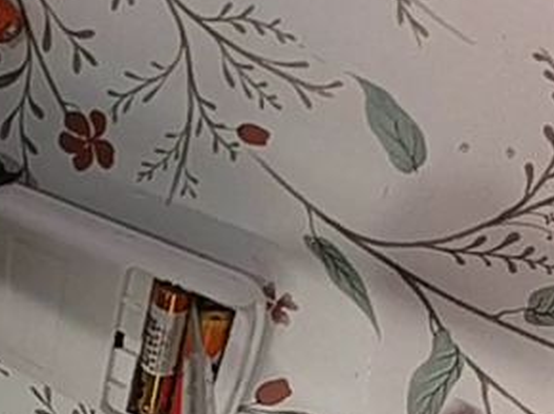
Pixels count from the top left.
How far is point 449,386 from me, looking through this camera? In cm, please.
16.4 cm.

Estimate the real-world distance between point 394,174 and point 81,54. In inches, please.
3.6 in

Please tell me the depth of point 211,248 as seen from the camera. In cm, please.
Roughly 17.3 cm from the viewpoint.

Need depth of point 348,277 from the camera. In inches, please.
Around 6.5 in.

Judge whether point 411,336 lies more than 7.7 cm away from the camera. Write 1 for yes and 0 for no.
1

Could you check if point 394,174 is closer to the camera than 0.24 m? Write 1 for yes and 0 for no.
1

